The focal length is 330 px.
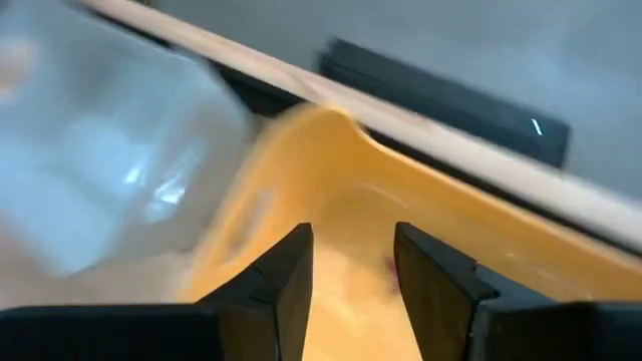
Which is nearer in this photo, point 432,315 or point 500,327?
point 500,327

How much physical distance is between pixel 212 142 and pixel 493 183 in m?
0.177

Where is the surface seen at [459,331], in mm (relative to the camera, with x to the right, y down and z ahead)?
(26, 30, 64)

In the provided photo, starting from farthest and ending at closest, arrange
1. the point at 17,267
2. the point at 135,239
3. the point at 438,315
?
the point at 17,267 → the point at 135,239 → the point at 438,315

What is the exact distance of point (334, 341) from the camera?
0.677 feet

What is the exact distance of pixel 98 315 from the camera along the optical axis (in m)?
0.034

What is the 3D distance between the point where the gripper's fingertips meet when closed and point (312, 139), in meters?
0.075

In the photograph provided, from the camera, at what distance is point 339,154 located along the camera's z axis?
194 millimetres

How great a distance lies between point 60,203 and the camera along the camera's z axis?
0.209 meters

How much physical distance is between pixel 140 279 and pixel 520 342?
0.280 m

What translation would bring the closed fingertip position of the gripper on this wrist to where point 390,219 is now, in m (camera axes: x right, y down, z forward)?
(0.030, 0.007, 0.101)

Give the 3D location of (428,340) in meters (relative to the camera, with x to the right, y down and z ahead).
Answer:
(0.025, 0.039, 0.079)

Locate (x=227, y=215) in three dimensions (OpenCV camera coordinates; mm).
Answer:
(-50, 17, 161)

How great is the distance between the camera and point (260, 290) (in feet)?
0.202

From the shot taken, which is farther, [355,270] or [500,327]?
[355,270]

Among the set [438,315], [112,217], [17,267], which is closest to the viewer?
[438,315]

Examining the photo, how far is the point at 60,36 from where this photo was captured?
259mm

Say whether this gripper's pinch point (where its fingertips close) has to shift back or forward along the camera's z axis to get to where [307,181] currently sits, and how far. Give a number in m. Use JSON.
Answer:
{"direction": "forward", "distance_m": 0.088}

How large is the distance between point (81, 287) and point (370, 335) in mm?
245

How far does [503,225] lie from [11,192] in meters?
0.302

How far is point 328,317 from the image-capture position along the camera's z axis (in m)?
0.210

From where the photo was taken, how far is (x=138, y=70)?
0.937 ft

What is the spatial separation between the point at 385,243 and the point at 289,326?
0.487ft

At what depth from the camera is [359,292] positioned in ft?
0.683

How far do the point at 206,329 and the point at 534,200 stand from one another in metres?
0.207

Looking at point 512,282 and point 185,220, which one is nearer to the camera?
point 512,282

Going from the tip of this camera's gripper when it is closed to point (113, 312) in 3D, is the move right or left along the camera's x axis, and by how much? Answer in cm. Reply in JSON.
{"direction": "left", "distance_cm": 3.3}
